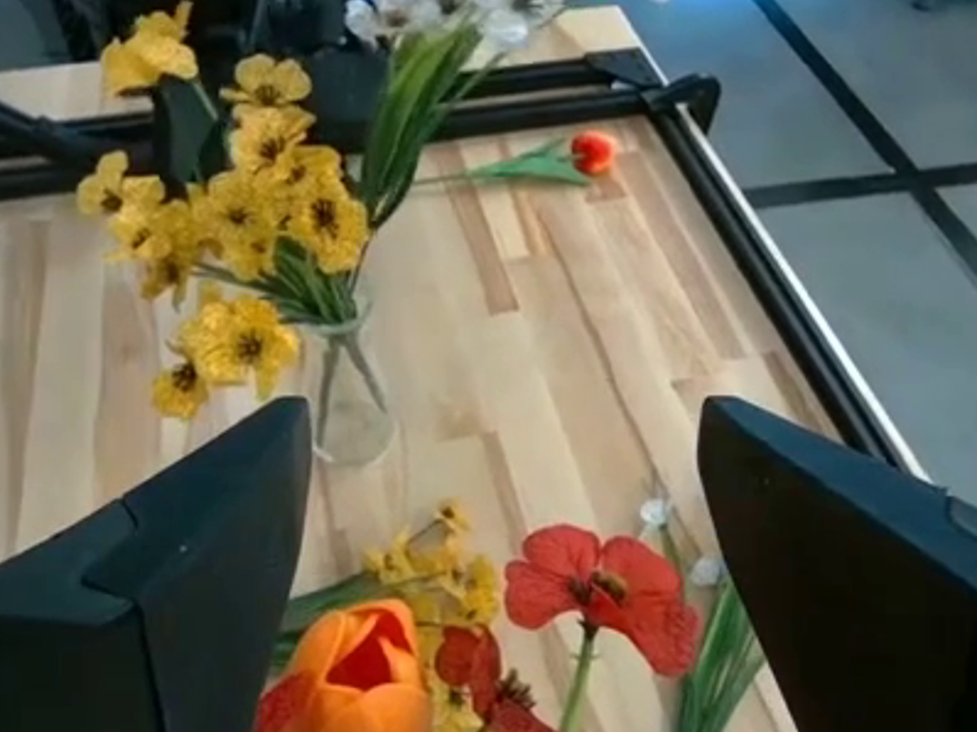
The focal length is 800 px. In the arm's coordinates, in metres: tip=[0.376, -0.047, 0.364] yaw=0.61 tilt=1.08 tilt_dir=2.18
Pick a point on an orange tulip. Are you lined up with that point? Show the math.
Orange tulip: pixel (357, 666)
Where the gripper would land if it went straight down: (504, 595)
Gap right in the picture: about -0.027 m
Gap up in the picture: about -0.013 m
Picture right, in the arm's axes = (cos(yaw), sin(yaw)) = (cos(0.61), sin(0.61)) = (0.820, 0.573)
Picture up, in the arm's axes = (-sin(yaw), cos(yaw)) = (-0.573, 0.820)
Move = gap right * picture right + gap up * picture up = -0.027 * (0.820, 0.573) + (-0.013) * (-0.573, 0.820) = (-0.015, -0.026) m
New position = tip + move = (0.376, -0.047) + (-0.015, -0.026) = (0.361, -0.073) m
Length of the move = sqrt((-0.015)^2 + (-0.026)^2) = 0.030 m
Lined up (within 0.02 m)? 0.030 >= 0.02, so no
